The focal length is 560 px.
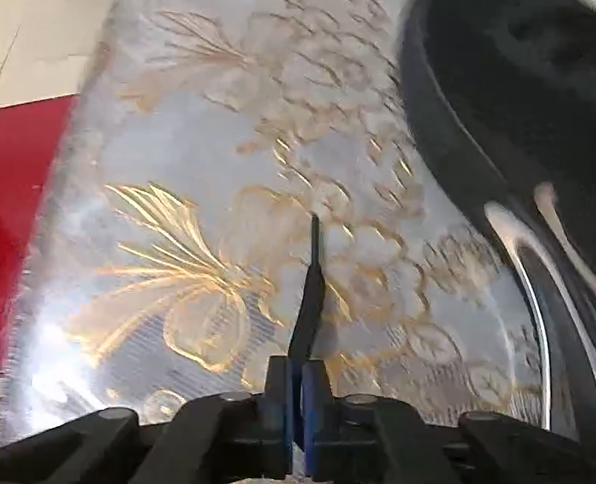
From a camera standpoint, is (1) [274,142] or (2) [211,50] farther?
(2) [211,50]

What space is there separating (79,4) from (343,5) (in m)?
1.447

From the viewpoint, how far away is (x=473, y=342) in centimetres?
19.1

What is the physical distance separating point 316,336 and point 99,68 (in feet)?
0.555

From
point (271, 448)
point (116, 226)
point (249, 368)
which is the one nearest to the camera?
point (271, 448)

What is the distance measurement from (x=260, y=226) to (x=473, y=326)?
88 mm

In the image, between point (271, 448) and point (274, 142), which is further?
point (274, 142)

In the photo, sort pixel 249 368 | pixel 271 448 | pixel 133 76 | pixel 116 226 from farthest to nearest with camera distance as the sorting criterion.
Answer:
pixel 133 76
pixel 116 226
pixel 249 368
pixel 271 448

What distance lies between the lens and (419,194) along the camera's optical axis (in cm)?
22.3

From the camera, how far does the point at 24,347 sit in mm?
180

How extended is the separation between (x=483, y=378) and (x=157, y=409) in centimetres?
11.2

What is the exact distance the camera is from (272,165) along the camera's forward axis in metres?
0.226

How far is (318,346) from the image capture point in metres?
0.188

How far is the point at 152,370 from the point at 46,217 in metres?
0.080

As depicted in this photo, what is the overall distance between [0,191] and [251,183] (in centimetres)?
52.9

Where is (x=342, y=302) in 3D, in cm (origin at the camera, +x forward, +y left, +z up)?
(19.7, -1.6, -2.1)

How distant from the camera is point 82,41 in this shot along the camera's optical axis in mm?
1357

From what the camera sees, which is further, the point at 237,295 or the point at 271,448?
the point at 237,295

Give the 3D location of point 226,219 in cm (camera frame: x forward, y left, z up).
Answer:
(21.2, 2.7, 0.9)

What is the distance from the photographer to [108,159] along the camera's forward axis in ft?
0.733

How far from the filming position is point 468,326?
194 mm

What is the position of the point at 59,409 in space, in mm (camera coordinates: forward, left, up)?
(170, 81, -57)

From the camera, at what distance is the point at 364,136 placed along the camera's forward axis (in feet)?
0.776
